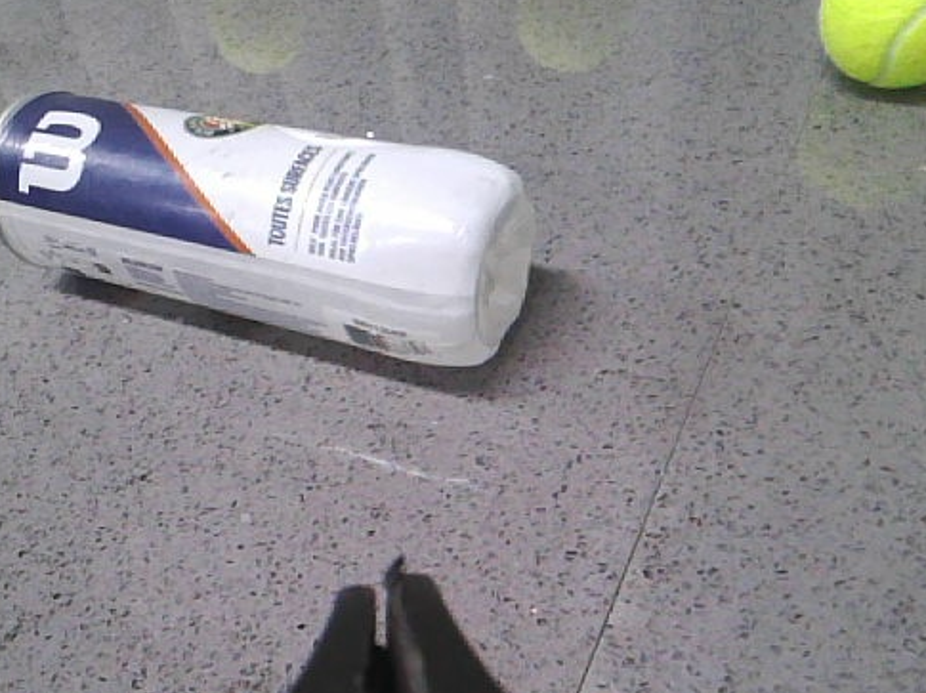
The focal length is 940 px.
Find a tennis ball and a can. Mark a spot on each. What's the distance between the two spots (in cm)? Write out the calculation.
Tennis ball: pixel (904, 20), depth ≈ 38.6 cm
Can: pixel (390, 249), depth ≈ 30.2 cm
Offset across the image ≈ 23.6 cm
Depth offset = 38.6 − 30.2 = 8.4 cm
Total distance = √(offset across the image² + depth offset²) = √(23.6² + 8.4²) = 25.1 cm
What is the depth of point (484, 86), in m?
0.477
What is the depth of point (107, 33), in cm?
58.5
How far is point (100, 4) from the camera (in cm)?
61.5
